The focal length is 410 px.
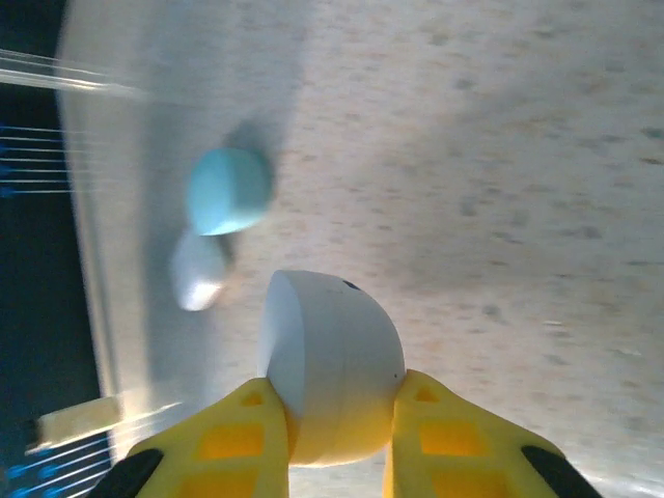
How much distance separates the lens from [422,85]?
0.427 ft

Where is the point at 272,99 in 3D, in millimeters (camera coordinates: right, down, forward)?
(-29, -74, 195)

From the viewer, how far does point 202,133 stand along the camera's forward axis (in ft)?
0.855

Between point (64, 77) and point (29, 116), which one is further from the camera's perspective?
point (29, 116)

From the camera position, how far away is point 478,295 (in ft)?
0.404

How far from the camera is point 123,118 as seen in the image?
39.4 centimetres

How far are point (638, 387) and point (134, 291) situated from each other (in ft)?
1.468

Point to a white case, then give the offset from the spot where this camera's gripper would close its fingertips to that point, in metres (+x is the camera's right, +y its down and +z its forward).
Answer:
(332, 342), offset (-0.002, -0.017, -0.012)

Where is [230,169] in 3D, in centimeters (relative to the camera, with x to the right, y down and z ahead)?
(-4.8, -3.9, 18.8)

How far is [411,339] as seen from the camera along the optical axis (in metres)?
0.146

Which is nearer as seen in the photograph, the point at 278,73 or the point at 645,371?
the point at 645,371

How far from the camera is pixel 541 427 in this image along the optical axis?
0.113 metres

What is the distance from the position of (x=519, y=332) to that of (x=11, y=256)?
0.799 metres

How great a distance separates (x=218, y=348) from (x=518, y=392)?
0.692ft

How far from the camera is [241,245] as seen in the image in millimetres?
236

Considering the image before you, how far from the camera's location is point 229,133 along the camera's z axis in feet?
0.763

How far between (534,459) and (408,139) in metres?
0.104

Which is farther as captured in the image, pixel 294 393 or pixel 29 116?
pixel 29 116
